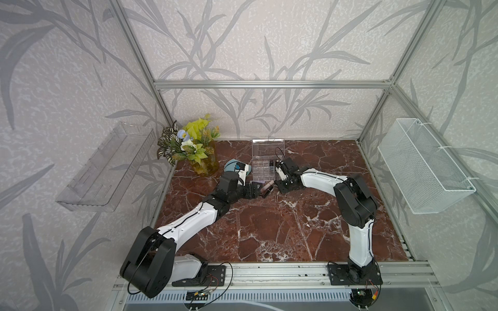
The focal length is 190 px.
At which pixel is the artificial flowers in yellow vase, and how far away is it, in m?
(193, 142), 0.903 m
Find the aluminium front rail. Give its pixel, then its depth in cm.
(241, 276), 76.0 cm
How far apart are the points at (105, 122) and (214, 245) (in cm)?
64.3
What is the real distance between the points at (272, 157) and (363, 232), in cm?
57.9
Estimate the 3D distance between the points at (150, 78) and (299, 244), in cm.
103.5
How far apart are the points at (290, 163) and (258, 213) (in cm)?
30.2
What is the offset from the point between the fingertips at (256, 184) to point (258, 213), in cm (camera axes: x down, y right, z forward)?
15.2, 0.8, 6.2
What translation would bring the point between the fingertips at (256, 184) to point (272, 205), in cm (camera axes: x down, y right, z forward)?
12.0, 7.6, 8.8
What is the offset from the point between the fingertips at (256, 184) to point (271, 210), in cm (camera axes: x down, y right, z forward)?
13.9, 7.4, 7.5
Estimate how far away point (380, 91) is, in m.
1.014
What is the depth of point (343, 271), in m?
0.754
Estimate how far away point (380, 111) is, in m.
1.068
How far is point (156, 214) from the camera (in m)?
0.942
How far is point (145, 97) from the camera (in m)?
0.932
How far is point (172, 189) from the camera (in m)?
1.009
